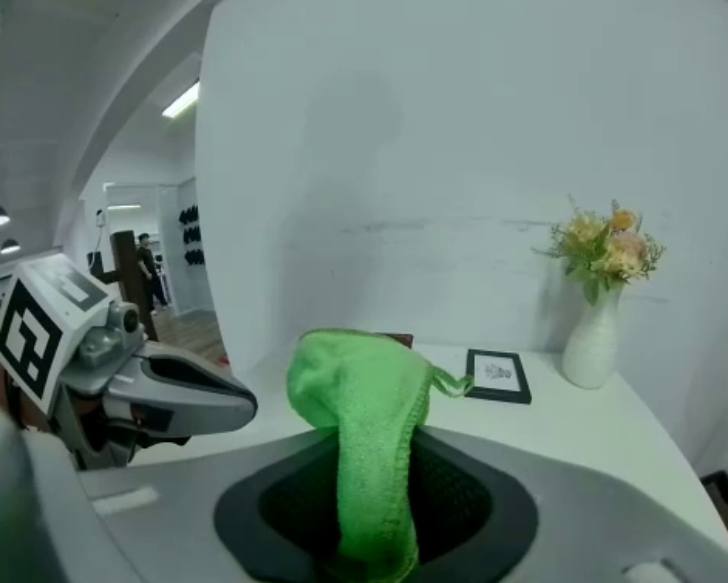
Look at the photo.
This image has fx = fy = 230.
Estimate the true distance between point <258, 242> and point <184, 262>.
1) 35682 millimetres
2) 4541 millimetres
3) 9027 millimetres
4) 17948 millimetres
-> 2) 4541 millimetres
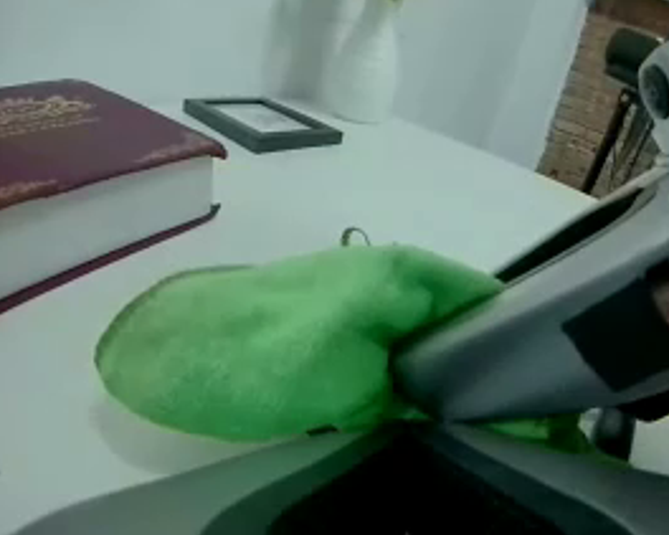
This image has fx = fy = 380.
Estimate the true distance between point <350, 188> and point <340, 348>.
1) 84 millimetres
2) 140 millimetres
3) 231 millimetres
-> 3) 231 millimetres
